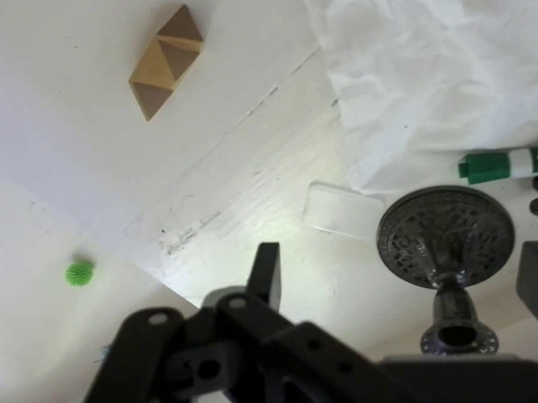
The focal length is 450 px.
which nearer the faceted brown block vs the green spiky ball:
The faceted brown block.
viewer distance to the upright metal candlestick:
28.7 cm.
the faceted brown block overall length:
5.8 cm.
